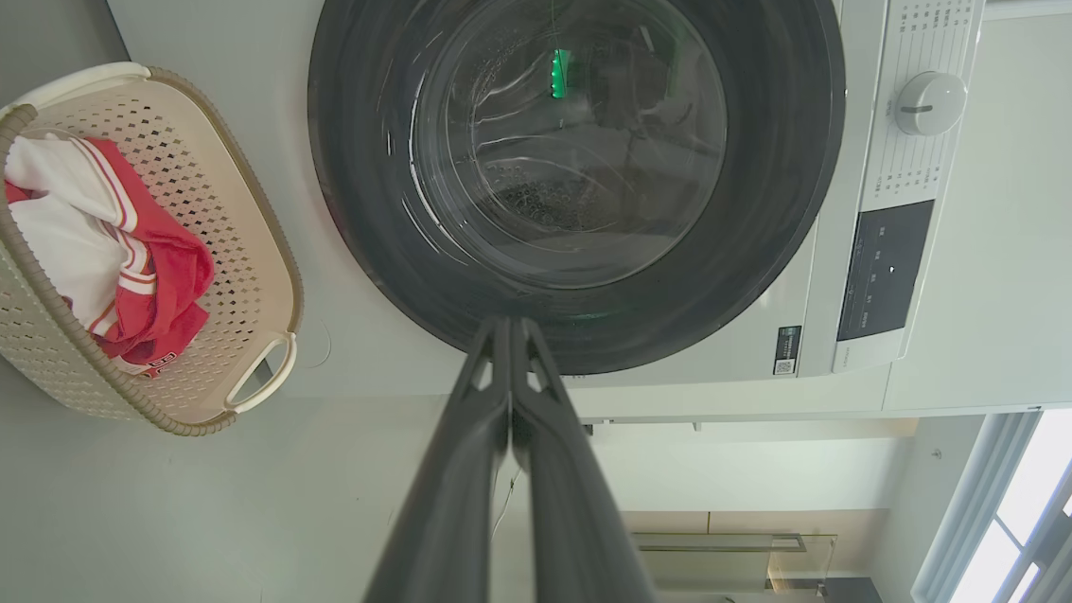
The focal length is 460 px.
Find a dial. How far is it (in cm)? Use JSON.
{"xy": [930, 102], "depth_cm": 40.9}
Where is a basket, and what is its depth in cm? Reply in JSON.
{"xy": [135, 104], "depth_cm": 37.4}
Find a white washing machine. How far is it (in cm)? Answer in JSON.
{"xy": [619, 114], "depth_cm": 45.2}
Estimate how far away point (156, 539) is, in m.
0.51
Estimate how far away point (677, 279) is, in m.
0.47
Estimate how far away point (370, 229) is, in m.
0.47
